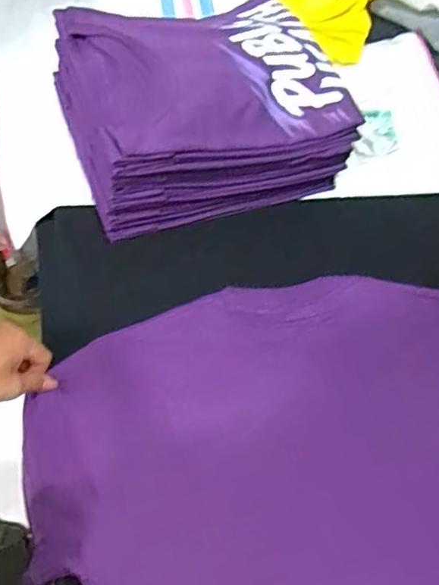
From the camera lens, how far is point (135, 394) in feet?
2.115

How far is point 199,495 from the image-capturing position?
1.999 ft

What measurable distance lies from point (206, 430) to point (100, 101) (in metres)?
0.397

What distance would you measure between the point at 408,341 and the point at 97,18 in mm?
543

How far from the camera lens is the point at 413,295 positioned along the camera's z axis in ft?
2.367

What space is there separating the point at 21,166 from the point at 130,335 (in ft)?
2.429

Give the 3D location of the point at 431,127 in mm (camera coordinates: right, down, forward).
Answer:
(313, -246, 895)

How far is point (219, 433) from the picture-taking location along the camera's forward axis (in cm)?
64.0

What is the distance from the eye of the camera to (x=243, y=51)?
0.730 m

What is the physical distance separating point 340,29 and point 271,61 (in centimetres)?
28.4

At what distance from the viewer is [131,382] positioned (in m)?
0.649

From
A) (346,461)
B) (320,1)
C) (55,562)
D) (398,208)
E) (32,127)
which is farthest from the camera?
(32,127)

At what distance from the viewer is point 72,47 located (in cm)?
70.1

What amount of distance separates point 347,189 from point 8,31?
64.4 centimetres

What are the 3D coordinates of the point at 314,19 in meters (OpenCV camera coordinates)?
(0.151, -0.438, 0.937)

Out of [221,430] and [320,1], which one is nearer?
[221,430]

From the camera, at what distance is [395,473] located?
24.85 inches

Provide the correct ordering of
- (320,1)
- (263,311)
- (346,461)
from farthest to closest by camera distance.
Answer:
(320,1) → (263,311) → (346,461)

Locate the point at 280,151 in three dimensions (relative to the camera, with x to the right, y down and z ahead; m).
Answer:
(0.072, -0.170, 0.705)

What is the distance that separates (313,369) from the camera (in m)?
0.674

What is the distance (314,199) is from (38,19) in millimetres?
576

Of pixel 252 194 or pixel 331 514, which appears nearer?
pixel 331 514

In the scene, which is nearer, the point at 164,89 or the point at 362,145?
the point at 164,89
